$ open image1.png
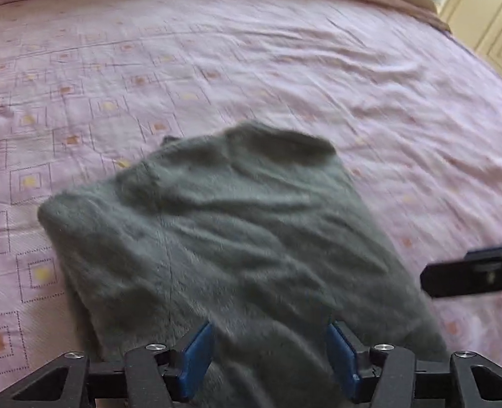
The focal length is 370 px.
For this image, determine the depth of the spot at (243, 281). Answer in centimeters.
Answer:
19.8
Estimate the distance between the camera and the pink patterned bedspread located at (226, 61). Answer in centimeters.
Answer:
43.9
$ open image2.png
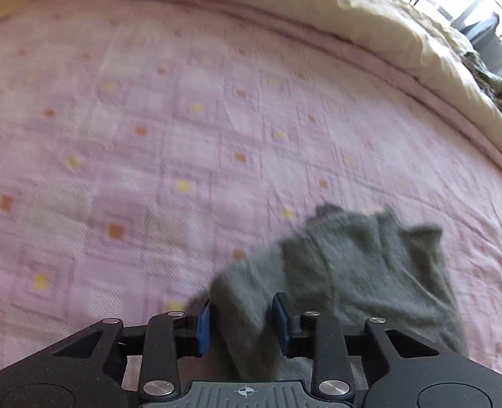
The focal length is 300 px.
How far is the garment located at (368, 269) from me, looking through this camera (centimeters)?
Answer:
17.7
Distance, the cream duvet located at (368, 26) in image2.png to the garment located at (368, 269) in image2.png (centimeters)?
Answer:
42.0
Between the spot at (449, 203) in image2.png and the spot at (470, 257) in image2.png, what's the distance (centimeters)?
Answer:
8.4
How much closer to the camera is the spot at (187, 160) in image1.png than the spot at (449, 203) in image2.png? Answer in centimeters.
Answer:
9.1
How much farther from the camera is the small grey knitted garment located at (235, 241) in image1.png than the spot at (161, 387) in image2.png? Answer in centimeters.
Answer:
15.9
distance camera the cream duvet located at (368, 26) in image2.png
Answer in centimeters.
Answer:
39.8
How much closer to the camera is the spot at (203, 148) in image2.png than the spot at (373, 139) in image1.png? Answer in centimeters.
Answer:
17.0
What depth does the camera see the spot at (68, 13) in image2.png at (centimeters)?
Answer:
26.1
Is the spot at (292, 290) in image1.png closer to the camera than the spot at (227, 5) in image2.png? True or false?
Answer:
true
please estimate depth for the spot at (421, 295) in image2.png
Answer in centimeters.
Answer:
18.2
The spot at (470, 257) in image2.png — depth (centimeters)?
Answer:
32.8
